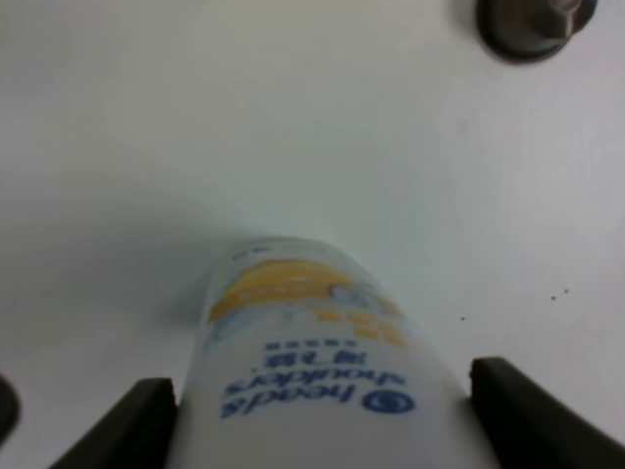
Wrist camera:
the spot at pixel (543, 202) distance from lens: 9.0 inches.
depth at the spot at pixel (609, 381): 9.8 inches.
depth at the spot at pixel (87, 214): 8.2 inches.
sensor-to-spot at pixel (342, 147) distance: 8.5 inches.
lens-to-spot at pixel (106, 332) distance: 8.6 inches.
